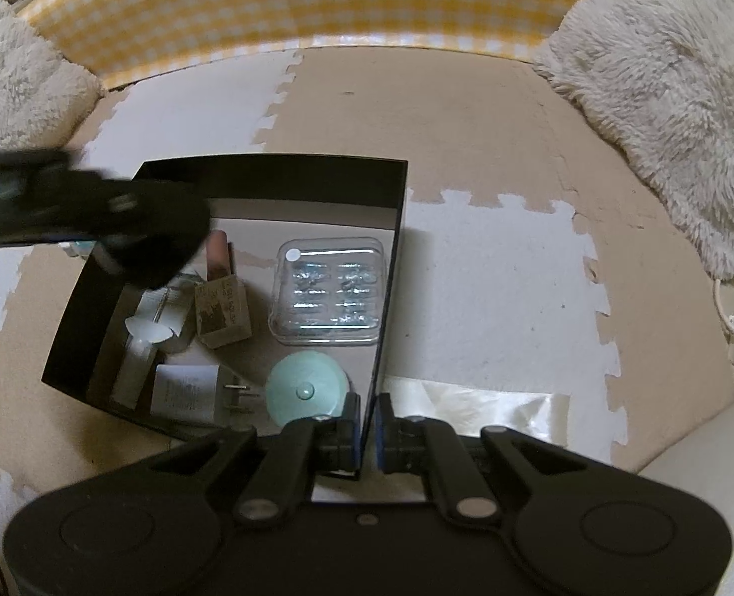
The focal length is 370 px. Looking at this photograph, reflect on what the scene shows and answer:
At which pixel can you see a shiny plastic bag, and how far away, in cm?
(476, 407), 20.9 cm

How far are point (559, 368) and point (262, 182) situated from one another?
0.240 meters

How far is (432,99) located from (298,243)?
0.754ft

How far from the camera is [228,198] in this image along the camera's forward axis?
0.874 ft

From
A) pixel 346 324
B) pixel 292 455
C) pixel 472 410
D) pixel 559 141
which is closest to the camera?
pixel 292 455

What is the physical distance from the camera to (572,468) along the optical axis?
0.064 meters

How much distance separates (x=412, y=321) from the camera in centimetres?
24.1

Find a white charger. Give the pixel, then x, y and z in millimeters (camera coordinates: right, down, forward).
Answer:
(185, 396), at (-108, 57, 196)

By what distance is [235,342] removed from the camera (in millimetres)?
233

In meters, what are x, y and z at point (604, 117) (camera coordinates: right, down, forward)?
(0.249, -0.194, 0.301)

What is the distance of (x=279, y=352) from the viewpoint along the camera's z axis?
0.761 feet

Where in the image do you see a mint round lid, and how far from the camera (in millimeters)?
(308, 387), 207 millimeters

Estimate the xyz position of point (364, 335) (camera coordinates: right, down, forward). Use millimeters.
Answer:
(-2, 23, 231)

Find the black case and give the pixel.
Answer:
[156,238]

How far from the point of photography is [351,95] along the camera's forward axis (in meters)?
0.365

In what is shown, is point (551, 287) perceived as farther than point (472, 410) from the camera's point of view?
Yes

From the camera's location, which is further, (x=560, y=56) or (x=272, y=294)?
(x=560, y=56)

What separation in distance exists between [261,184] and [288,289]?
7.8 centimetres

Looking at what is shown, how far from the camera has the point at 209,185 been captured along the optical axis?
0.837 feet

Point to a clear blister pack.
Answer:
(330, 298)

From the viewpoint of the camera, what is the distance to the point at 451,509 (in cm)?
5.3

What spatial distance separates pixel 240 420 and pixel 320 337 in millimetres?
73

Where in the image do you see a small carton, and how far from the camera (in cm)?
(223, 309), 22.4 cm
